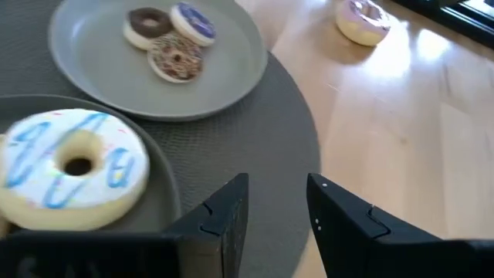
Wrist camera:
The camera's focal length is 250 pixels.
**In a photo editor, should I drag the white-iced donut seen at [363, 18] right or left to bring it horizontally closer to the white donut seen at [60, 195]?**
Left

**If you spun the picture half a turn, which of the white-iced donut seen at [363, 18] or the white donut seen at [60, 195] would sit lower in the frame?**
The white-iced donut

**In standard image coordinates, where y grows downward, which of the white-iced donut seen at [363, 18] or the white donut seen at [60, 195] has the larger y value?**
The white donut

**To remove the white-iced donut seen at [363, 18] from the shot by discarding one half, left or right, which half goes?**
Right

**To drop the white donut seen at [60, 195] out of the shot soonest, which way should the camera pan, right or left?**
Right

